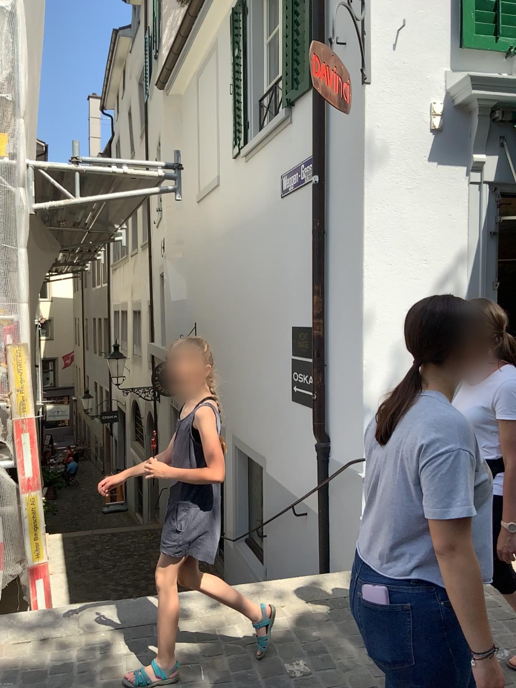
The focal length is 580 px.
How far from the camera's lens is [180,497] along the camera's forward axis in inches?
91.9

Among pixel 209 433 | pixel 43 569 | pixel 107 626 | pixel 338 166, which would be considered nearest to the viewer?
pixel 209 433

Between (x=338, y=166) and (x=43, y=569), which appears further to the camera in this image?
(x=338, y=166)

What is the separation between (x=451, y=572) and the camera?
51.9 inches

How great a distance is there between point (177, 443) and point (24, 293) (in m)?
2.10

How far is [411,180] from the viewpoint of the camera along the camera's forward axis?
4074 mm

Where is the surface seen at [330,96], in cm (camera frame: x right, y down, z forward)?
(51, -173, 407)

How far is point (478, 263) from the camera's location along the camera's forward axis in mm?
4195

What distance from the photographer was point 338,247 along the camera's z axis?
430cm

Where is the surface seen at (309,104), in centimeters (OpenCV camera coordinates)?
(42, -200, 485)

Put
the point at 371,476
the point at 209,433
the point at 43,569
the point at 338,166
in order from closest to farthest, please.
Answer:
the point at 371,476
the point at 209,433
the point at 43,569
the point at 338,166

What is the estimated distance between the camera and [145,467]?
2.43 m

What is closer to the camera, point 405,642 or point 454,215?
point 405,642

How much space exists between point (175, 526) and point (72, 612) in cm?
98

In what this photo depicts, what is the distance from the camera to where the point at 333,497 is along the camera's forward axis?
14.8 ft

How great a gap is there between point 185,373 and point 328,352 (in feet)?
7.60

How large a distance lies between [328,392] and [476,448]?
2.89 m

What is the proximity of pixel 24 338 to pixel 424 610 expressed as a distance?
127 inches

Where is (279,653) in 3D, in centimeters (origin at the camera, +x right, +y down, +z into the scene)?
(9, 140, 258)

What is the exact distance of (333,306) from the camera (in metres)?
4.38

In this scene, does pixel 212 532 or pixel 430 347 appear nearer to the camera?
pixel 430 347

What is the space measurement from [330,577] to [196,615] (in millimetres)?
824

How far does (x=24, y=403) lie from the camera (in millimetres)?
3814
